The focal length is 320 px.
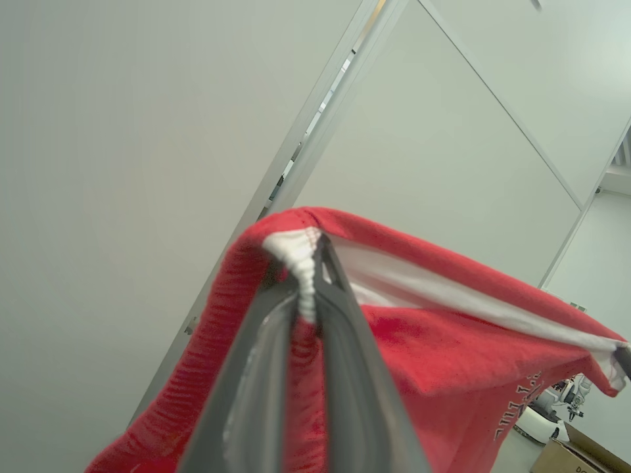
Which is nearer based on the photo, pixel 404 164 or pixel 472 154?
pixel 404 164

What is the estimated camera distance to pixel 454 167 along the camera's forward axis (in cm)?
76.1

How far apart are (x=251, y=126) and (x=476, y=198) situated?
0.620 metres

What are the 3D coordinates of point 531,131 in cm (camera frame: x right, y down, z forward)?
(55.6, -27.2, 83.3)

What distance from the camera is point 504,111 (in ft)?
2.510

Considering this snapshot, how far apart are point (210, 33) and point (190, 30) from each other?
0.085 feet

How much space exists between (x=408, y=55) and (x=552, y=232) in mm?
834

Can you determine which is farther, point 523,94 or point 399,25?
point 523,94

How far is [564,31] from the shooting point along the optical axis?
2.522 ft

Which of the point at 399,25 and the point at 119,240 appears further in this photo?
the point at 399,25

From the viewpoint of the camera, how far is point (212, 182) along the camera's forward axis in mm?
502

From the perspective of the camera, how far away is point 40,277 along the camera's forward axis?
43.7cm

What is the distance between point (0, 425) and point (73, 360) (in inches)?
6.42

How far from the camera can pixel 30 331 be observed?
0.455 m

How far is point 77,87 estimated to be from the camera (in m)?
0.371

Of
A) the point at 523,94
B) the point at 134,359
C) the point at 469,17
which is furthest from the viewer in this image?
the point at 523,94

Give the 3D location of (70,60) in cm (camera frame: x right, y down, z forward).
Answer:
(-30.1, -21.8, 35.6)

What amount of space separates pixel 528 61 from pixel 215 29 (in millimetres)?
723

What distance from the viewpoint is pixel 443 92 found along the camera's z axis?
26.22 inches

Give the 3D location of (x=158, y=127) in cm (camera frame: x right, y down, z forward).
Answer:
(-22.4, -15.6, 43.3)

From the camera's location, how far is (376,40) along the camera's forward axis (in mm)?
544

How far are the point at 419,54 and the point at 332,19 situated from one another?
0.203 m

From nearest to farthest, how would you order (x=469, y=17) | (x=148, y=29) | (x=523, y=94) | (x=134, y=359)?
(x=148, y=29) → (x=134, y=359) → (x=469, y=17) → (x=523, y=94)
